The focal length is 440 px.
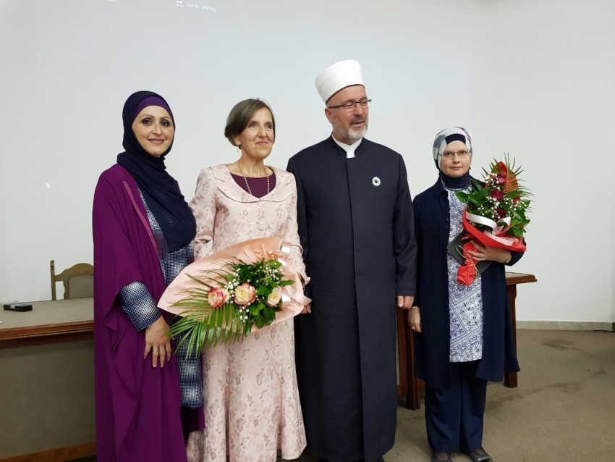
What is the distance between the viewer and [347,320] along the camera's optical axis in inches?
76.9

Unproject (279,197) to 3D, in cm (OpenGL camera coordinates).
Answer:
(-12, 14, -182)

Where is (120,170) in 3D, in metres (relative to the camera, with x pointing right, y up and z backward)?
(-0.67, 0.22, -1.57)

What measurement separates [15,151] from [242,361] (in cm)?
287

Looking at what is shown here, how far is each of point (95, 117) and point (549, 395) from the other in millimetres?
4056

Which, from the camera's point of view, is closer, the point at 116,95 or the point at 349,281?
the point at 349,281

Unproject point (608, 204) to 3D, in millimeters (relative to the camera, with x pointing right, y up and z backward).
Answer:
(3409, 299, -4949)

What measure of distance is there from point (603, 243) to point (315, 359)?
451cm

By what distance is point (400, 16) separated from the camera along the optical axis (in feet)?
15.8

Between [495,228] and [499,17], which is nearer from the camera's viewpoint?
[495,228]

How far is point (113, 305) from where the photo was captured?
1.49 m

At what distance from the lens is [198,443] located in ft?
5.61

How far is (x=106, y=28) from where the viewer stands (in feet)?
11.6

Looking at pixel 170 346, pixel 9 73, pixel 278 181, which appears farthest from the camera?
pixel 9 73

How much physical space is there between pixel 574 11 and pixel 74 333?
227 inches

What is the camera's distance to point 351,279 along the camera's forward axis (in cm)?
196

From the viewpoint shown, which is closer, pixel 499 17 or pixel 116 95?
pixel 116 95

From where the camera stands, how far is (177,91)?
380 centimetres

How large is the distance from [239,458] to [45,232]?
2.76 m

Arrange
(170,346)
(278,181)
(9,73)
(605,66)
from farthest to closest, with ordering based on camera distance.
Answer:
(605,66) → (9,73) → (278,181) → (170,346)

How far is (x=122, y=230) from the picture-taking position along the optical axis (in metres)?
1.49

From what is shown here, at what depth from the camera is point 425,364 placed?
2.20 meters

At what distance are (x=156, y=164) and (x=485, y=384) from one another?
1.86 metres
